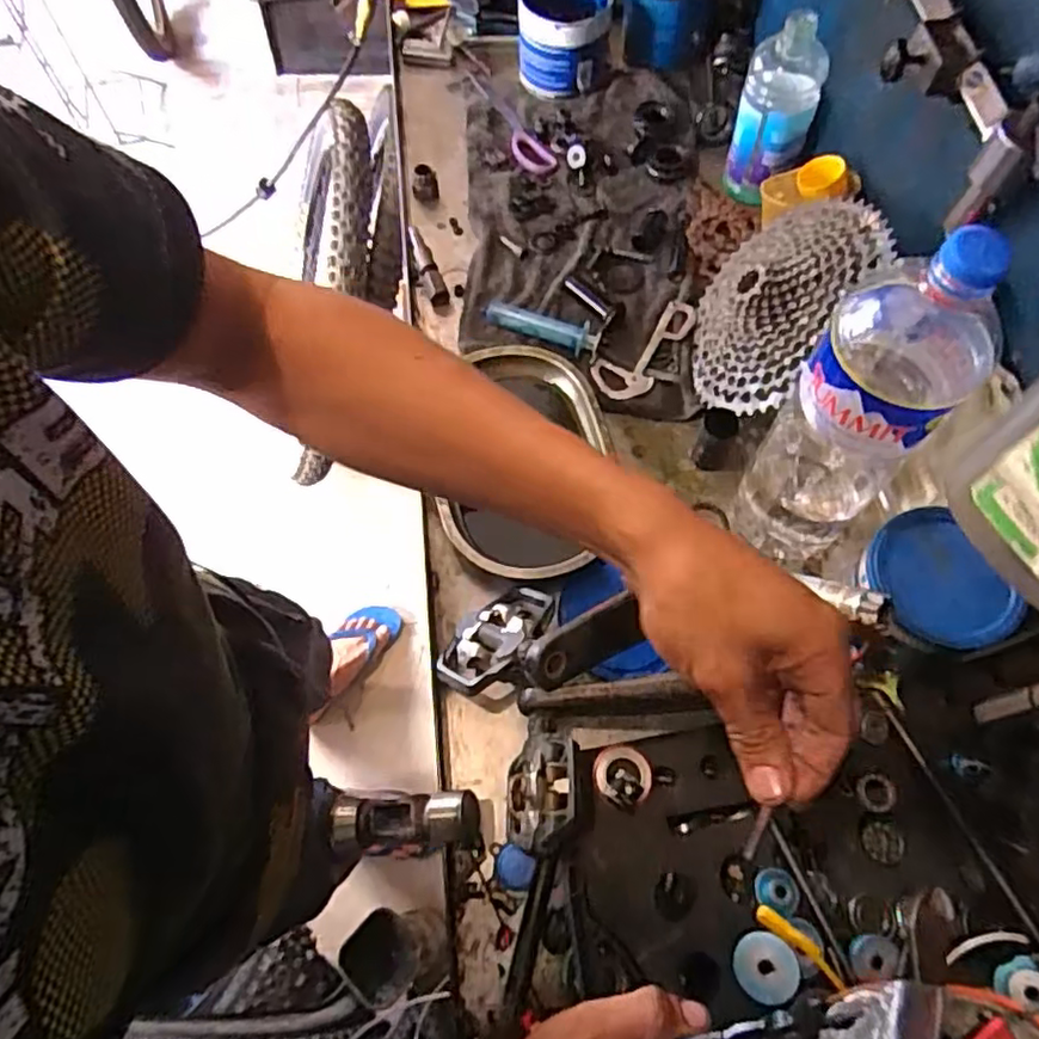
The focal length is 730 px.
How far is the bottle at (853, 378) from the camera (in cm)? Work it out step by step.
Edge pixels: (1006, 240), (734, 530)
Real span ≈ 26.4 cm
Span in the image = sqrt((1006 - 734)^2 + (530 - 240)^2) = 398 px
Distance = focal length * real span / span in the image = 730 * 26.4 / 398 = 48.4 cm
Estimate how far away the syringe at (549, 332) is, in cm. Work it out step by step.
Edge pixels: (484, 313), (597, 345)
Real span ≈ 11.2 cm
Span in the image = sqrt((597 - 484)^2 + (345 - 313)^2) = 117 px
Distance = focal length * real span / span in the image = 730 * 11.2 / 117 = 69.9 cm
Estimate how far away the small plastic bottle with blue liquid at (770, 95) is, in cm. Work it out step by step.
Edge pixels: (807, 9), (748, 204)
Real span ≈ 19.9 cm
Span in the image = sqrt((807 - 748)^2 + (204 - 9)^2) = 204 px
Distance = focal length * real span / span in the image = 730 * 19.9 / 204 = 71.2 cm
